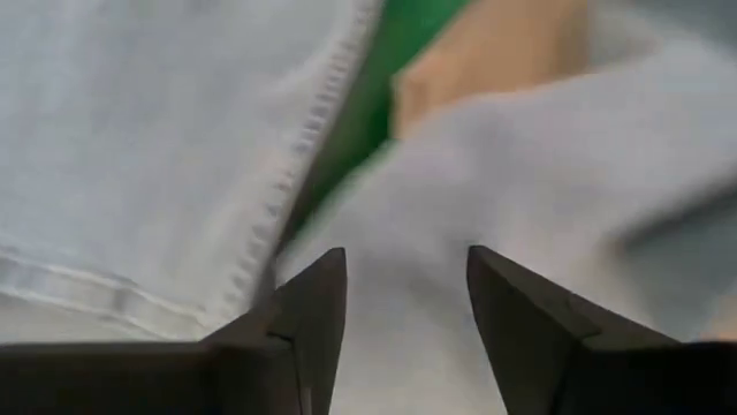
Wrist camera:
Operator: How much farther than the spot at pixel (159, 227) is the spot at pixel (483, 46) from the camera? Measure in metres.
Robot: 0.032
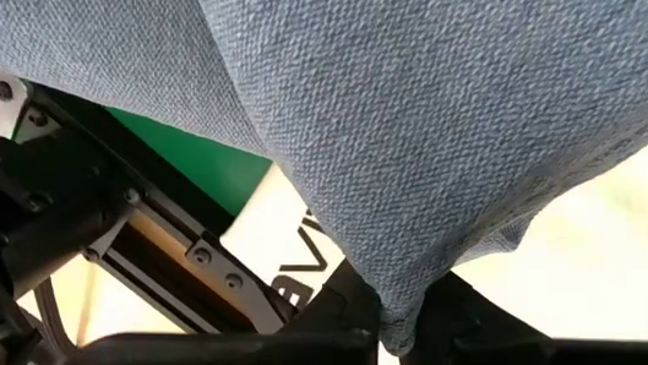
Operator: How much farther than the spot at pixel (368, 262) is the spot at pixel (602, 223) from the camera? Measure in metres.
Robot: 0.071
